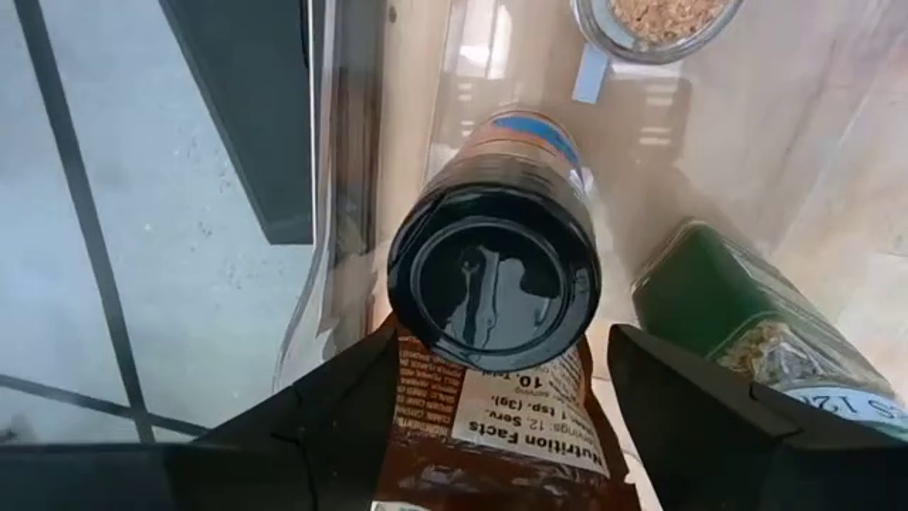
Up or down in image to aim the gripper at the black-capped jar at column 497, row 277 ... Up.
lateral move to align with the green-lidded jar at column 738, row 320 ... 7 centimeters right.
